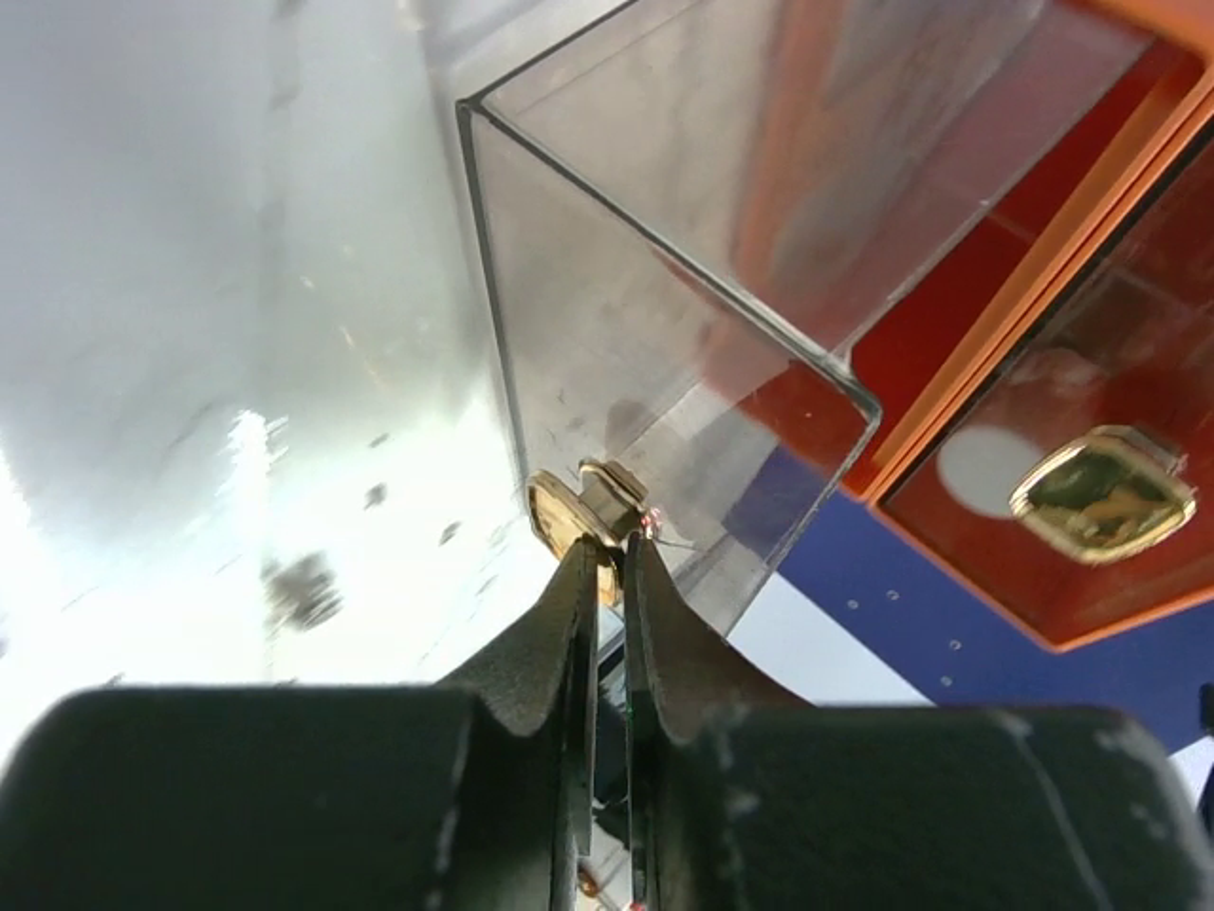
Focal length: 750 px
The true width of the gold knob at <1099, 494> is 1.3in.
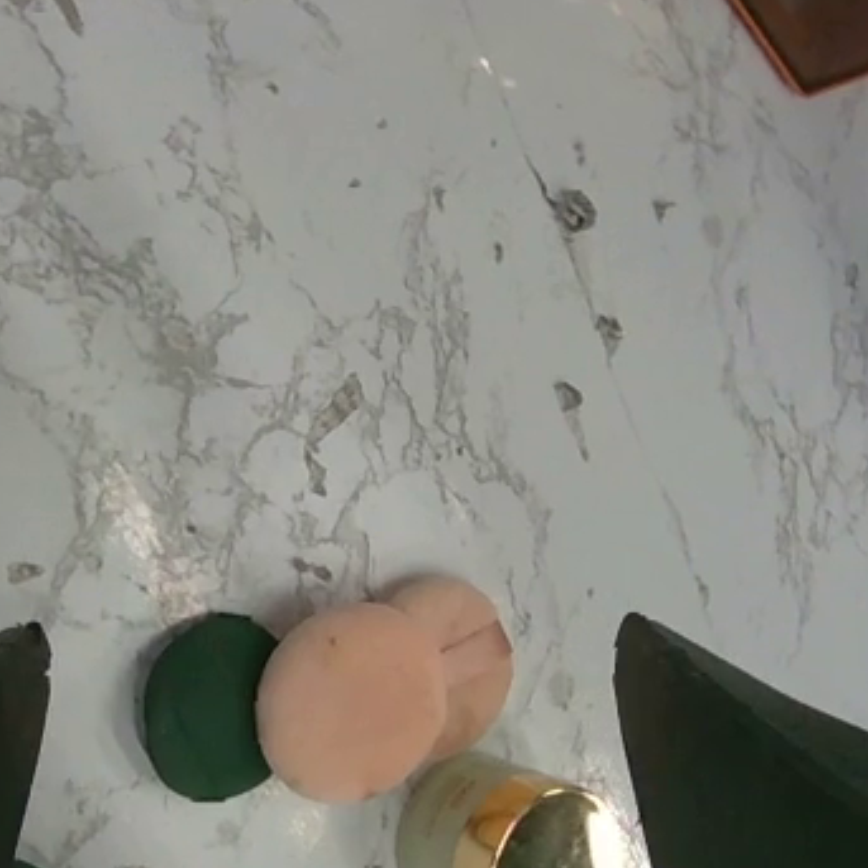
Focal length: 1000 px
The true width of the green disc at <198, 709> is 1.3in.
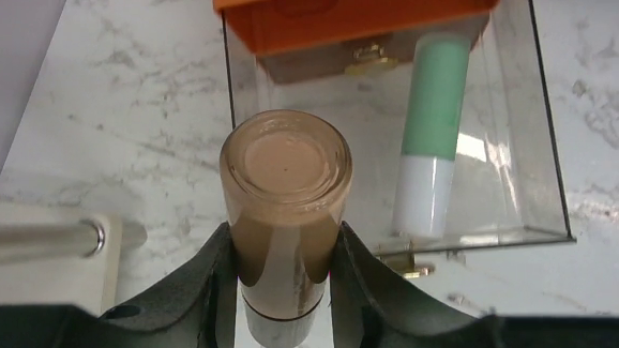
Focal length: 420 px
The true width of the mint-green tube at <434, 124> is 1.2in.
